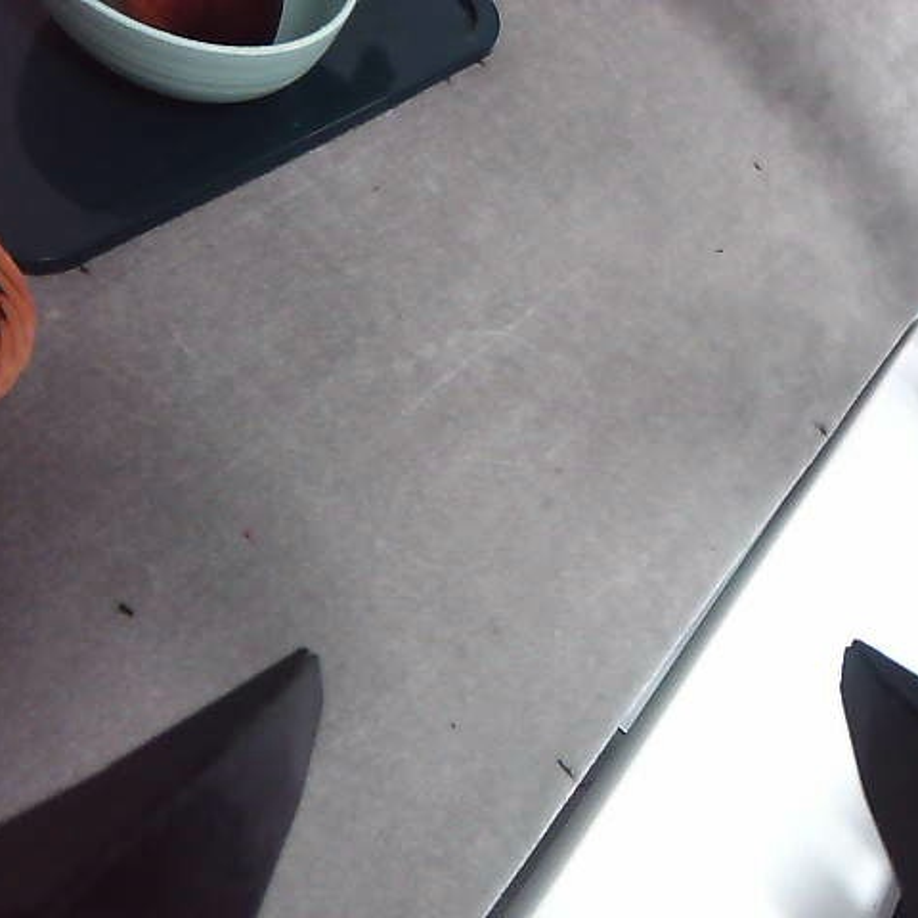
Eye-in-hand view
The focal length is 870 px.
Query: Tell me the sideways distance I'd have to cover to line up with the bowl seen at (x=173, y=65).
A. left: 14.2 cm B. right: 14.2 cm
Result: A
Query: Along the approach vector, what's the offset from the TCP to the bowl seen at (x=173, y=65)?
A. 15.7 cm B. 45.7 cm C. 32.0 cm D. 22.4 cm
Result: D
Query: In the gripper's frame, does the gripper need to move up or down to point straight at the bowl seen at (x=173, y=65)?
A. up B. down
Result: A
